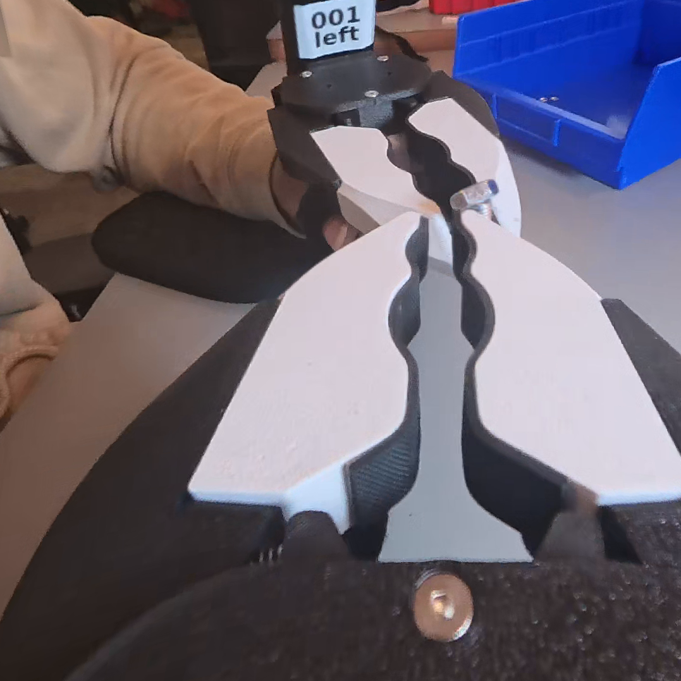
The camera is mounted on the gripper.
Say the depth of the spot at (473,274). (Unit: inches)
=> Approximately 3.9in.
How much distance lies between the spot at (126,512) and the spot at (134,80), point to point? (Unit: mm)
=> Approximately 413mm.
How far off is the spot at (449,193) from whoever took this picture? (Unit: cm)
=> Approximately 19.6cm.
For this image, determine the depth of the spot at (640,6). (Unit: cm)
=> Approximately 48.1cm.
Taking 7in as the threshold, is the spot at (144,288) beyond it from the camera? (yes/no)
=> Yes.
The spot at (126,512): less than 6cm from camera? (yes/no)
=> No.
